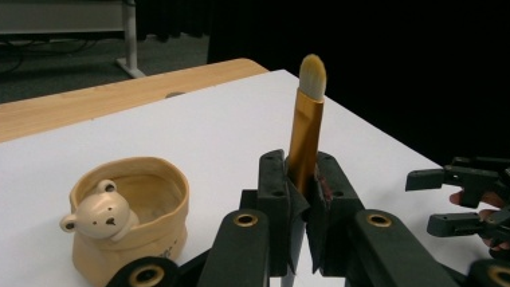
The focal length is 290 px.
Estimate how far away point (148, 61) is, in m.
1.861
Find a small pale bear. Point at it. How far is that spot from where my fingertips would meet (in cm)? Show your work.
Where the fingertips would meet: pixel (290, 180), depth: about 11.4 cm
Small pale bear: pixel (105, 219), depth: about 16.2 cm
Forward = object depth - fingertip depth = 16.2 - 11.4 = 4.8 cm
Right of the fingertips: about -9.9 cm
Down from the fingertips: about 2.5 cm
Total distance = sqrt(forward^2 + right^2 + down^2) = sqrt(4.8^2 + (-9.9)^2 + 2.5^2) = 11.3 cm
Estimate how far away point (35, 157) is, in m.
0.300
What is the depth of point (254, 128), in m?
0.441
